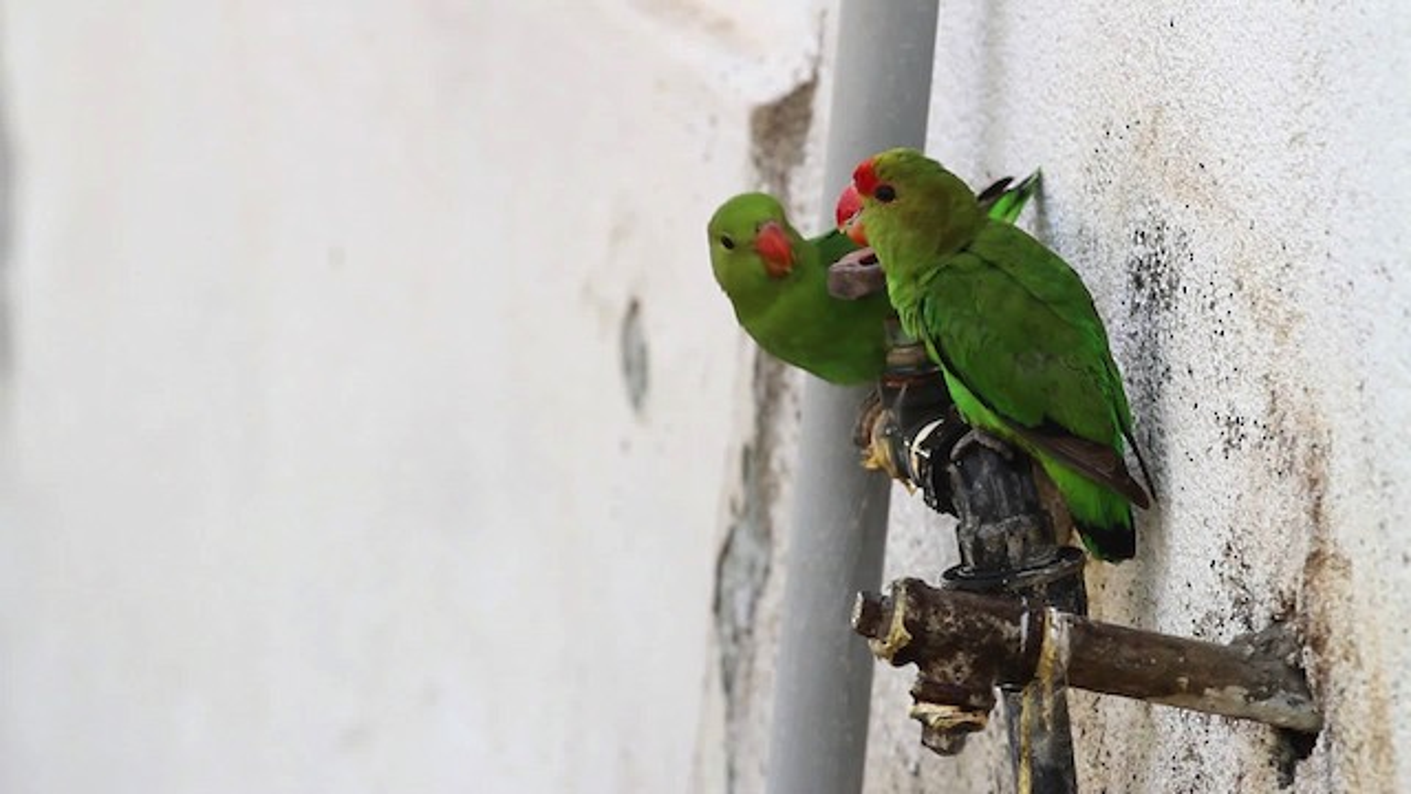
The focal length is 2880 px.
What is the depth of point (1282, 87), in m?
0.982
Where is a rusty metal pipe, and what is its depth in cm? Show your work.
Position in the image: (1079, 656)
Endpoints: (854, 616), (1312, 700)
Size in the image = √((1312 − 854)² + (700 − 616)²) = 466 px
Actual size ≈ 15.5 cm
Distance = focal length × actual size ÷ size in the image = 2880 × 15.5 ÷ 466 = 95.8 cm
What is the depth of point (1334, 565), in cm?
93.8
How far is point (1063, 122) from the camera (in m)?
1.190
